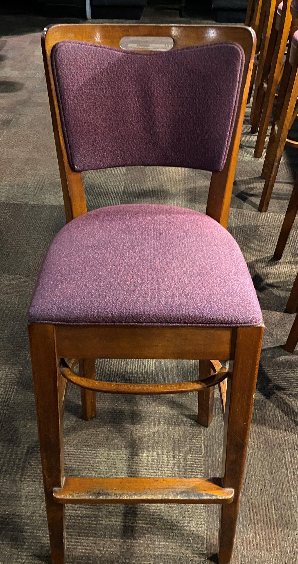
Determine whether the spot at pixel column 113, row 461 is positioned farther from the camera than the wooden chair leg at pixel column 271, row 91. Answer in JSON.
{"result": false}
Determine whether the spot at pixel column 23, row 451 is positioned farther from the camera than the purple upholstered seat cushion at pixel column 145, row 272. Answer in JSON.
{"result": true}
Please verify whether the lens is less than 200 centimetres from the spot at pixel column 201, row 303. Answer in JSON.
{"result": true}
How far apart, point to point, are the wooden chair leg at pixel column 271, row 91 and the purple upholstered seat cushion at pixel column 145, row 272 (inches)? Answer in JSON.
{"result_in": 71.8}
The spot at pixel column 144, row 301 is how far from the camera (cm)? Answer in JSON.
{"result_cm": 143.7}
